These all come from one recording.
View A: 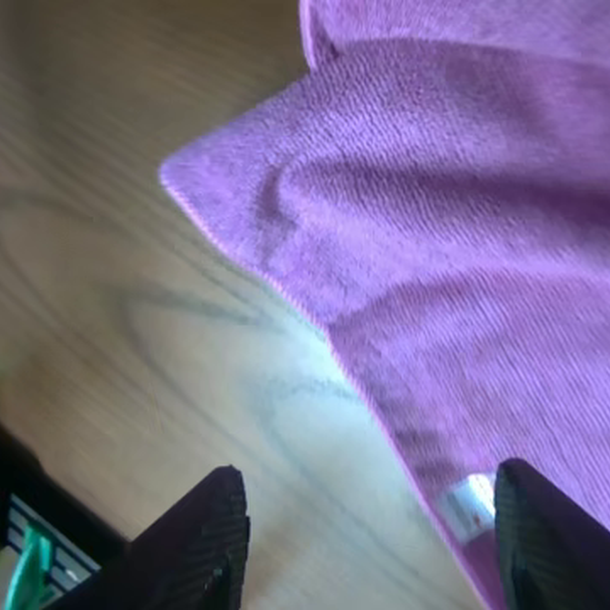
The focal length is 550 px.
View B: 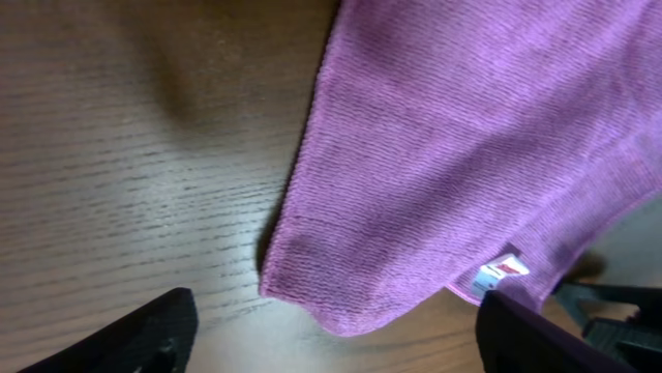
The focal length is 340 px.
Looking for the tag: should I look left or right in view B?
Right
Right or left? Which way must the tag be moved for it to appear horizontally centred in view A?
Left
